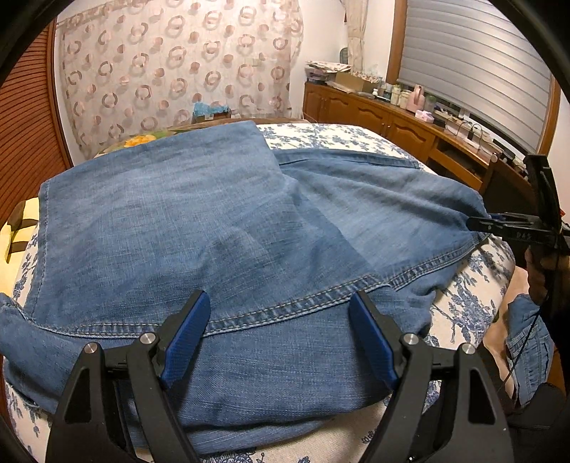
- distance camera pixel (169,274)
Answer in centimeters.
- roughly 11.0 centimetres
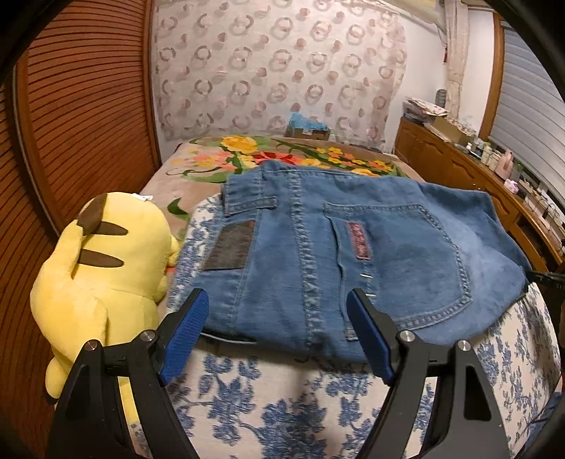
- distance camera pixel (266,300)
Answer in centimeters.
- roughly 14.6 centimetres
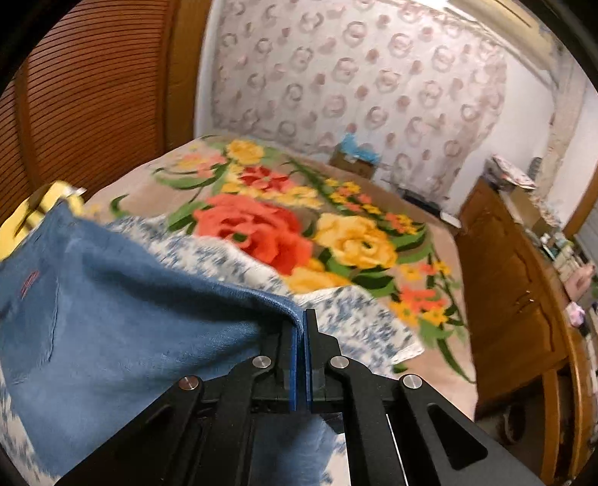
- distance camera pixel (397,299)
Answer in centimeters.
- roughly 64.0 centimetres
